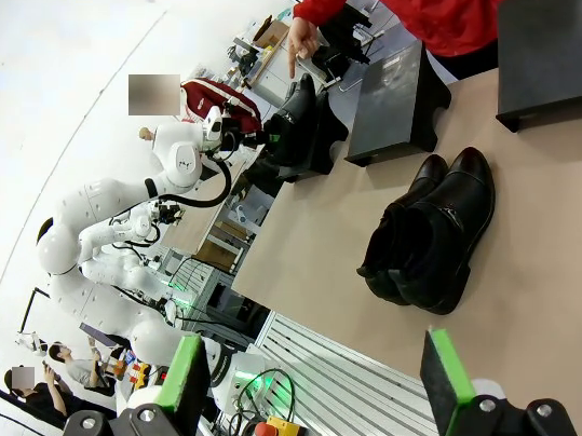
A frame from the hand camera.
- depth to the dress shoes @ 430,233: 48 cm.
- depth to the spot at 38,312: 363 cm.
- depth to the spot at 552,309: 36 cm.
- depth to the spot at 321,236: 91 cm.
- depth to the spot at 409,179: 73 cm.
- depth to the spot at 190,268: 246 cm.
